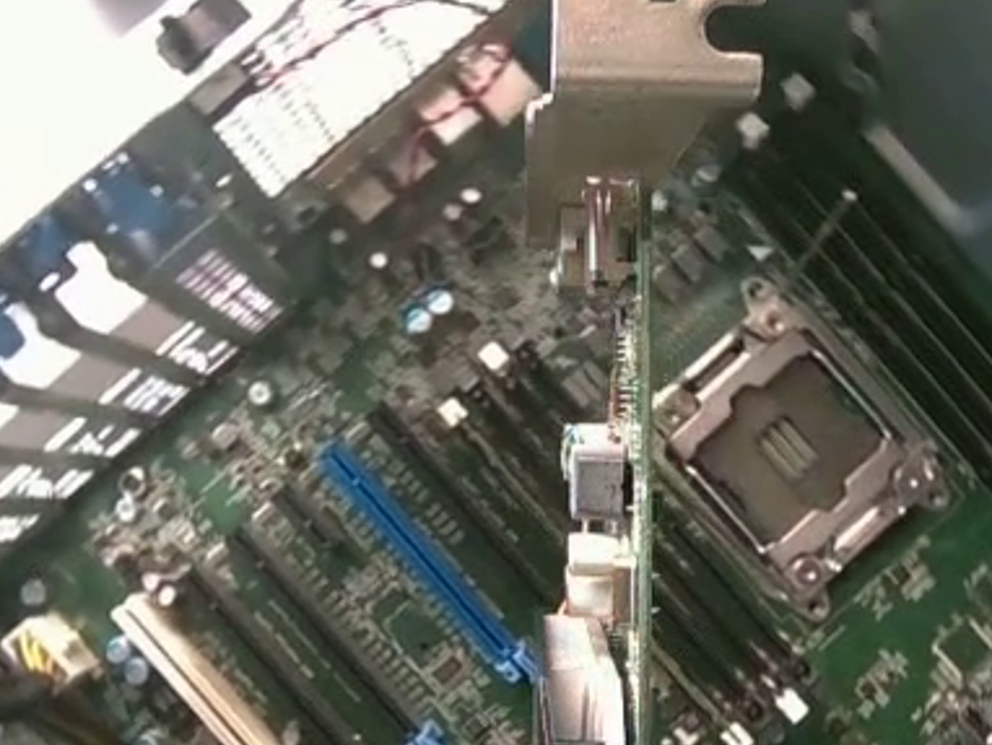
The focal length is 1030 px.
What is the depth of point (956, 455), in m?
0.35
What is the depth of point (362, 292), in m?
0.34
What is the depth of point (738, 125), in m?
0.33
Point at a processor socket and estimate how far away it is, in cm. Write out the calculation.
Position in the image: (793, 439)
Opposite edges: (705, 356), (880, 534)
Size in pixels = √((880 - 705)² + (534 - 356)²) = 250 px
Real size ≈ 8.3 cm
Depth = focal length · real size / size in pixels = 1030 · 8.3 / 250 = 34.2 cm
